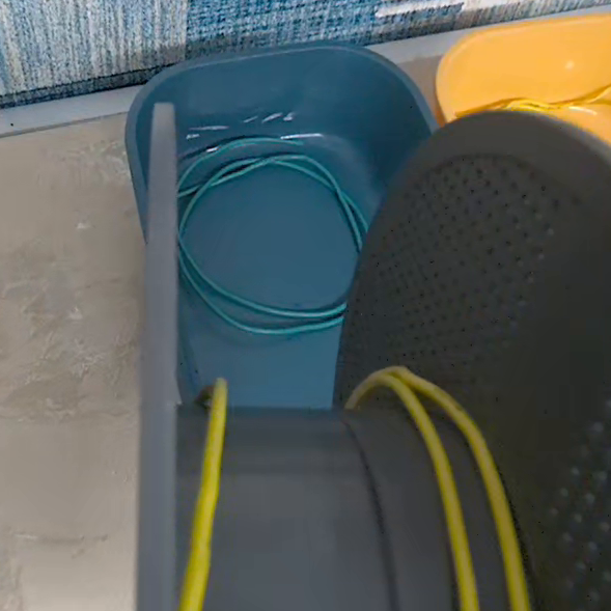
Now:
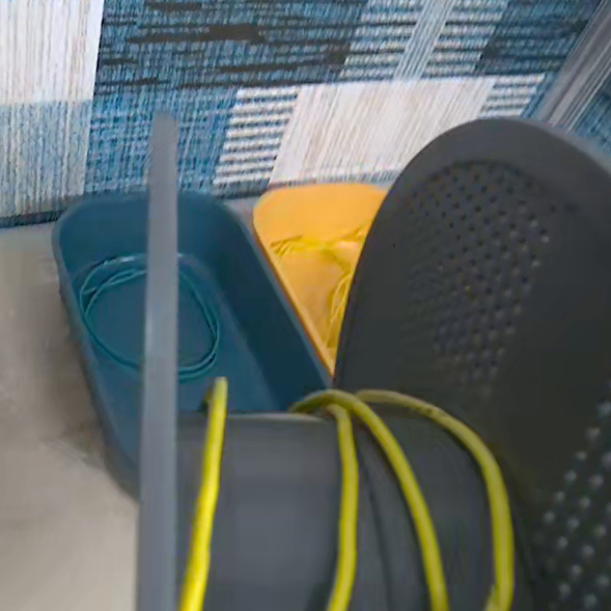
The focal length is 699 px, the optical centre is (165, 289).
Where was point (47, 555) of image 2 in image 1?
[110, 588]
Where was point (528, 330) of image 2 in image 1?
moved
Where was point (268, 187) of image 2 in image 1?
[458, 20]
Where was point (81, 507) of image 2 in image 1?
hidden
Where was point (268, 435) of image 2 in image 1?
moved
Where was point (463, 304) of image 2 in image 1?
moved
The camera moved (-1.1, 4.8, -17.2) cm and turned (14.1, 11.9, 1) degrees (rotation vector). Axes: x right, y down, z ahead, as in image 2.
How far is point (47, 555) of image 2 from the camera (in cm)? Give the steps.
Match in image 1: (110, 588)
Lens distortion: small, but non-square pixels can throw off triangulation
Depth ≈ 44.8 cm
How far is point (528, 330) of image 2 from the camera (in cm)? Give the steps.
Match in image 1: it moved, so can't triangulate
Depth ≈ 11.4 cm
